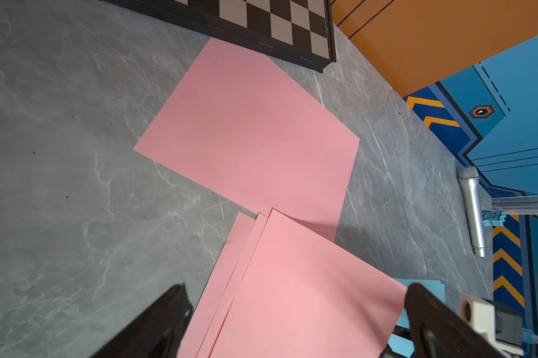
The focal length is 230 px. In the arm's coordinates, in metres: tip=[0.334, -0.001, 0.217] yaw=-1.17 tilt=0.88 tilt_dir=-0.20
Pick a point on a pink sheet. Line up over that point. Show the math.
Pink sheet: at (241, 230)
Where the gripper would land: (197, 250)
Offset right in the picture: about 0.049 m
Offset up in the picture: about 0.019 m
Picture right, in the arm's axes = (cos(yaw), sin(yaw)) = (cos(-1.17), sin(-1.17)) = (0.390, -0.921)
Picture up, in the arm's axes = (-sin(yaw), cos(yaw)) = (0.921, 0.390)
Move = offset right * picture right + offset up * picture up = 0.049 * (0.390, -0.921) + 0.019 * (0.921, 0.390) = (0.037, -0.038) m
Goal = tip + move = (0.334, -0.001) + (0.037, -0.038) = (0.371, -0.039) m
Distance to move = sqrt(0.037^2 + (-0.038)^2) = 0.053 m
Lined up already (within 0.02 m)? 0.053 >= 0.02, so no
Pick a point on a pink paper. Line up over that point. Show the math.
Pink paper: at (241, 130)
Where the gripper would land: (197, 250)
Offset right in the picture: about 0.042 m
Offset up in the picture: about 0.143 m
Picture right, in the arm's axes = (cos(yaw), sin(yaw)) = (cos(-1.17), sin(-1.17)) = (0.390, -0.921)
Picture up, in the arm's axes = (-sin(yaw), cos(yaw)) = (0.921, 0.390)
Move = offset right * picture right + offset up * picture up = 0.042 * (0.390, -0.921) + 0.143 * (0.921, 0.390) = (0.148, 0.017) m
Goal = tip + move = (0.334, -0.001) + (0.148, 0.017) = (0.482, 0.016) m
Distance to move = sqrt(0.148^2 + 0.017^2) = 0.149 m
Lined up already (within 0.02 m)? 0.149 >= 0.02, so no
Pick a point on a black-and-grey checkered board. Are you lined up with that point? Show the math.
Black-and-grey checkered board: at (272, 0)
Where the gripper would land: (197, 250)
Offset right in the picture: about 0.064 m
Offset up in the picture: about 0.320 m
Picture right, in the arm's axes = (cos(yaw), sin(yaw)) = (cos(-1.17), sin(-1.17)) = (0.390, -0.921)
Picture up, in the arm's axes = (-sin(yaw), cos(yaw)) = (0.921, 0.390)
Move = offset right * picture right + offset up * picture up = 0.064 * (0.390, -0.921) + 0.320 * (0.921, 0.390) = (0.320, 0.066) m
Goal = tip + move = (0.334, -0.001) + (0.320, 0.066) = (0.654, 0.065) m
Distance to move = sqrt(0.320^2 + 0.066^2) = 0.327 m
Lined up (within 0.02 m)? 0.327 >= 0.02, so no
